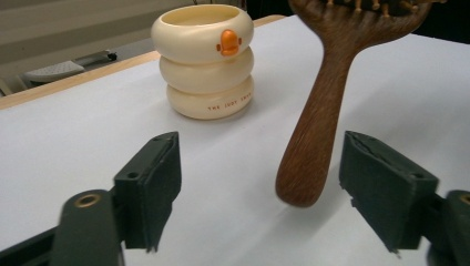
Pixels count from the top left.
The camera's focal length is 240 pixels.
> In a depth map where nearer surfaces are rendered brighter, which of the orange duck bill or the handle would appear brighter?
The handle.
> After turning the image 90 degrees clockwise, is the handle below or above the orange duck bill?
Below.
> For the handle and the orange duck bill to be equally far from the camera by moving only the handle, should the handle go away from the camera or toward the camera?
Away from the camera.
> From the camera's view, a person staring at the handle hears 'look at the orange duck bill'. Which way do they turn, left or right?
Left.
